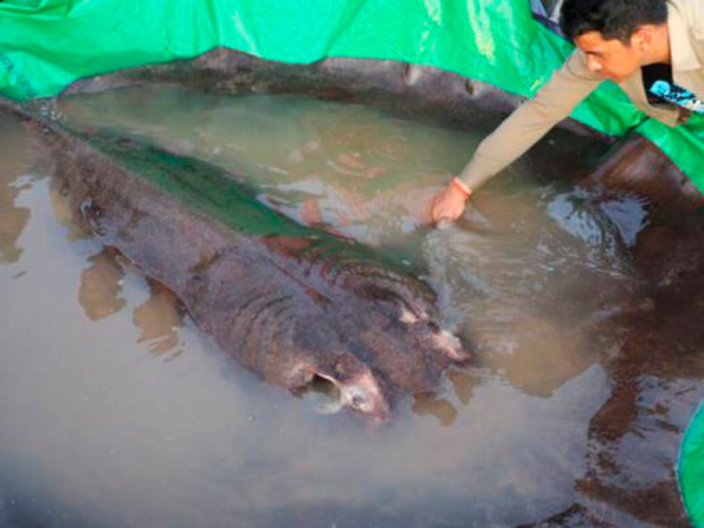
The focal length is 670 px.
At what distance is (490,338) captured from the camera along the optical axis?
3541 mm

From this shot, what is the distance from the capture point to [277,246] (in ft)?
12.5

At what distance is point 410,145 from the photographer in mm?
4843

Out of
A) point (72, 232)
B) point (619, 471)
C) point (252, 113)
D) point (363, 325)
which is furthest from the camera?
point (252, 113)

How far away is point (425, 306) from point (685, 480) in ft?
4.86

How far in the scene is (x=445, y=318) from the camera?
11.9ft

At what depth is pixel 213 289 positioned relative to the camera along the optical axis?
12.4 ft

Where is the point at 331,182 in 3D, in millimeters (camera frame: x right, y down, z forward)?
(-144, -564, 4626)

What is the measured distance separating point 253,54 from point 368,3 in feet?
3.25

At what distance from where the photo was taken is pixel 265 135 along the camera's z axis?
497cm

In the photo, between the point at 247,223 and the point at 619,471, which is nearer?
the point at 619,471

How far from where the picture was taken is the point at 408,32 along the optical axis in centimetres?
501

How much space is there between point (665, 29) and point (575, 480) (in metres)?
2.22

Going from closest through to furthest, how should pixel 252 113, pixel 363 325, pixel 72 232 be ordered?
pixel 363 325, pixel 72 232, pixel 252 113

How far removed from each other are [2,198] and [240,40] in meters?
2.09

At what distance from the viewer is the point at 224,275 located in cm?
377

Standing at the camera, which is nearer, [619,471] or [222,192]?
[619,471]

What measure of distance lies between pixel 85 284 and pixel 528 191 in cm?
287

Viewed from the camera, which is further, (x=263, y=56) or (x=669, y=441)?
(x=263, y=56)

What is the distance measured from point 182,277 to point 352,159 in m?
1.56

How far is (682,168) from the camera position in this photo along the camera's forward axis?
4032mm

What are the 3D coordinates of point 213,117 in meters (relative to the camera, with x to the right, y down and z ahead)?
(-1.05, -1.11, 5.09)

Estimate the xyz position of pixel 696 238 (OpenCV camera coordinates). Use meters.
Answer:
(2.02, -0.15, 3.83)
